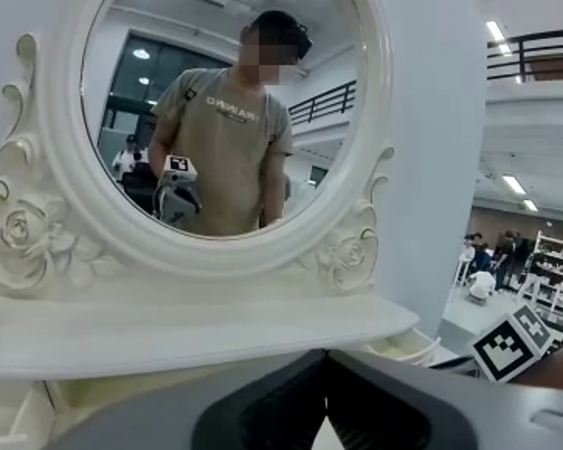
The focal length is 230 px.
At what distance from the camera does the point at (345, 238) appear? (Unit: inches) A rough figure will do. 17in.
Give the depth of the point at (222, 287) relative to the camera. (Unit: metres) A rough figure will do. 0.35m.
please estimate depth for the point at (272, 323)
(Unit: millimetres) 335mm.
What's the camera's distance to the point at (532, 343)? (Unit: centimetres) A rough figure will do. 14cm.
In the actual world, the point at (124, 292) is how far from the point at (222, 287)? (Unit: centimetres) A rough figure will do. 14cm.
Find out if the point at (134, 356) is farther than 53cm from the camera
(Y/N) N.
